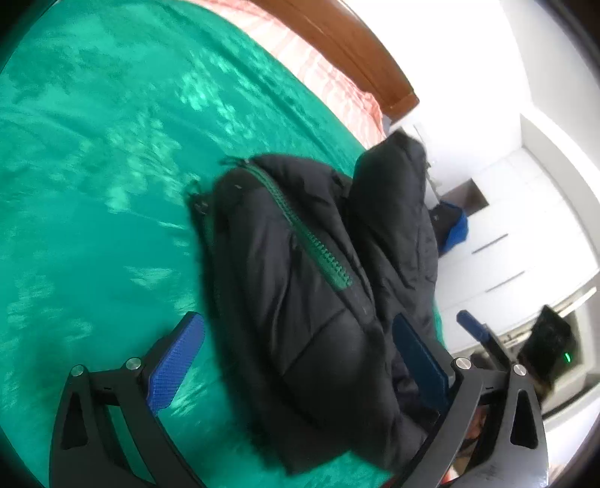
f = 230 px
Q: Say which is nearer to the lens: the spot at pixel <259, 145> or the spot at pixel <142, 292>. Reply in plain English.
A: Of the spot at pixel <259, 145> and the spot at pixel <142, 292>, the camera is closer to the spot at pixel <142, 292>.
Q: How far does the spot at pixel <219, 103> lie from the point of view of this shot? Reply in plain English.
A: Measured from the camera, the spot at pixel <219, 103> is 314 millimetres away.
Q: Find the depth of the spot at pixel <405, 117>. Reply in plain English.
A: By my estimate, the spot at pixel <405, 117> is 1872 millimetres from the camera.
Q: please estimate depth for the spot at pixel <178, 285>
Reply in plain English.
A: The estimated depth of the spot at pixel <178, 285> from the camera is 172 millimetres.
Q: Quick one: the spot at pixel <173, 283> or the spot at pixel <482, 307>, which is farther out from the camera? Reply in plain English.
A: Between the spot at pixel <482, 307> and the spot at pixel <173, 283>, the object deeper in the scene is the spot at pixel <482, 307>.
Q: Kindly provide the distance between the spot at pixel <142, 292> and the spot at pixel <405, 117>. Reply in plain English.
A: As the crow flies, the spot at pixel <142, 292> to the spot at pixel <405, 117> is 2502 millimetres.
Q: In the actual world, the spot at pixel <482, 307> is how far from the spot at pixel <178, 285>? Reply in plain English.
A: The distance separating the spot at pixel <482, 307> and the spot at pixel <178, 285> is roughly 2587 millimetres.
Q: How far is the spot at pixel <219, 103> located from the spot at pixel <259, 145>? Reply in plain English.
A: Measured in 3D, the distance from the spot at pixel <219, 103> to the spot at pixel <259, 145> is 106 millimetres.
